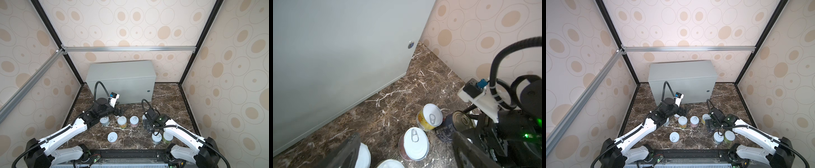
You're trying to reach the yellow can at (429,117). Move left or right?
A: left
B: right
B
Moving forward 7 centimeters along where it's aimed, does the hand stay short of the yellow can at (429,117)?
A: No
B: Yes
B
